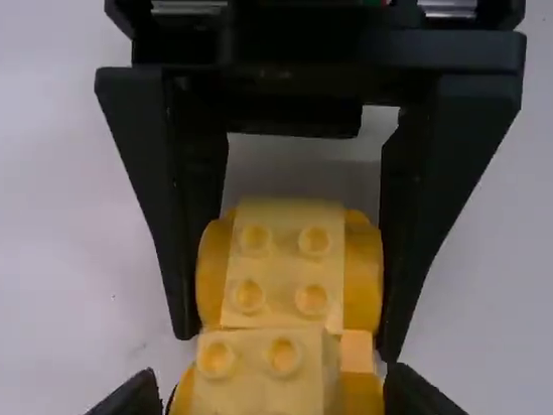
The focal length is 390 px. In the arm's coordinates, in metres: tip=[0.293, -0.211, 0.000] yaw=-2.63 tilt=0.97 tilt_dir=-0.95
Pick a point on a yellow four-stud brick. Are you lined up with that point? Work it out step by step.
Yellow four-stud brick: pixel (260, 383)
Where the gripper would land if it went straight down: (272, 388)
Gap right in the picture ≈ -0.002 m
Gap up in the picture ≈ 0.001 m
Picture right, in the arm's axes = (cos(yaw), sin(yaw)) = (cos(-2.63), sin(-2.63)) = (-0.872, -0.490)
Picture up, in the arm's axes = (-sin(yaw), cos(yaw)) = (0.490, -0.872)
Move = gap right · picture right + gap up · picture up = -0.002 · (-0.872, -0.490) + 0.001 · (0.490, -0.872) = (0.002, 0.000) m
Target = tip + move = (0.293, -0.211) + (0.002, 0.000) = (0.295, -0.211) m
Distance to move = √(0.002² + 0.000²) = 0.002 m
Lined up (within 0.02 m)? 0.002 < 0.02, so yes
